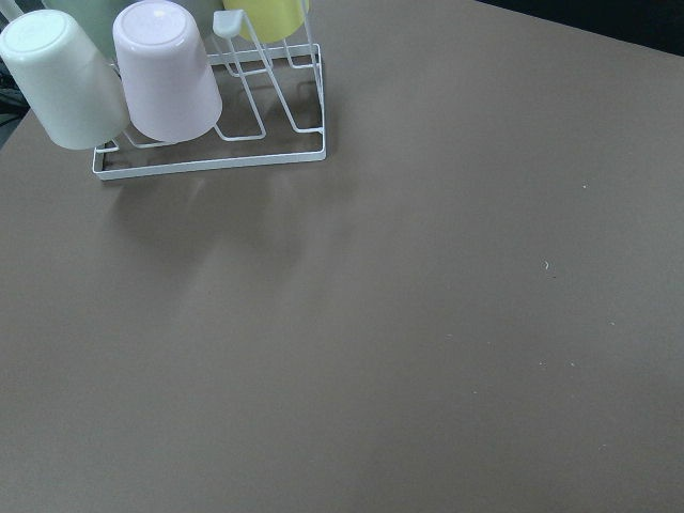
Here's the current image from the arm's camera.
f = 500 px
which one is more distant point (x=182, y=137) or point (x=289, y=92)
Point (x=289, y=92).
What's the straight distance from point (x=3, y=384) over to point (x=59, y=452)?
3 in.
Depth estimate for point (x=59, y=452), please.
16 in.
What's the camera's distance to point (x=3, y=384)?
17 in.
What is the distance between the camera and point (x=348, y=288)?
17 in.
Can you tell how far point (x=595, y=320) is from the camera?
16 in.
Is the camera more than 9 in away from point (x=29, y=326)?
Yep.
